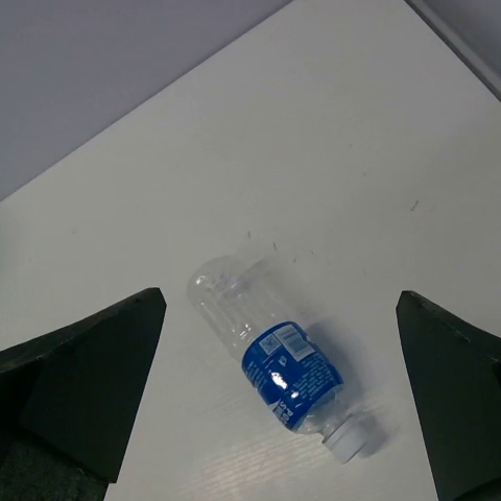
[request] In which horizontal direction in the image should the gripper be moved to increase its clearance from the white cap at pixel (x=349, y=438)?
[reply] Left.
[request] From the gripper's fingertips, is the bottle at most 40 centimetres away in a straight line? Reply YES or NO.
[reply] YES.
